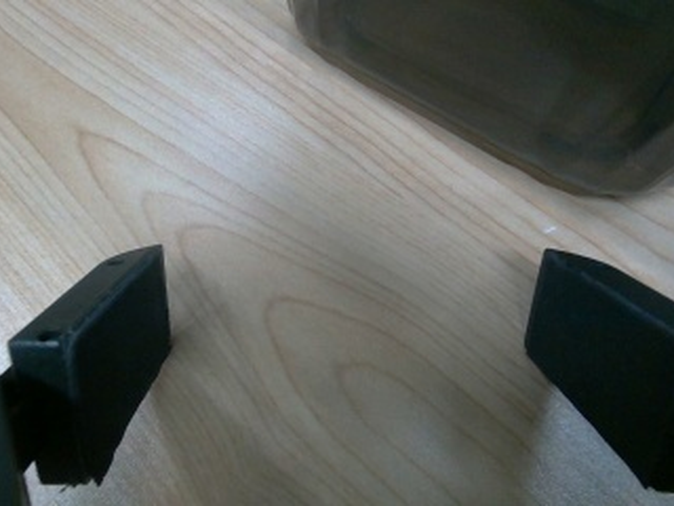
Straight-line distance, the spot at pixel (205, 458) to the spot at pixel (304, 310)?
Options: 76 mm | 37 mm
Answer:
37 mm
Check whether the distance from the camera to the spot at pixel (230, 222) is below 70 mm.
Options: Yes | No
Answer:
No
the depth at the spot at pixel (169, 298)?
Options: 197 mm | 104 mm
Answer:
104 mm
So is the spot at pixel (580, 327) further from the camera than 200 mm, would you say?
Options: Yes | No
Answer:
No
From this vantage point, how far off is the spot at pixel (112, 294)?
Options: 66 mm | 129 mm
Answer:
66 mm
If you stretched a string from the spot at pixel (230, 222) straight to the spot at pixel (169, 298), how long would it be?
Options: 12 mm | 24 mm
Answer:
24 mm
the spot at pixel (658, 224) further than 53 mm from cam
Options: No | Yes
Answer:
Yes
